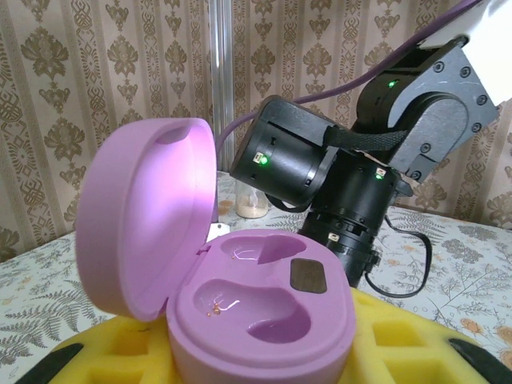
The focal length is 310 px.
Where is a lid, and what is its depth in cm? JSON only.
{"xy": [146, 203], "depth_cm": 7.2}
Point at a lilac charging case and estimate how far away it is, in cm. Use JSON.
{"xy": [276, 332], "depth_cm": 6.5}
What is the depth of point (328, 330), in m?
0.057
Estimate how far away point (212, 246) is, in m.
0.089
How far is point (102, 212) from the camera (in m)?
0.047
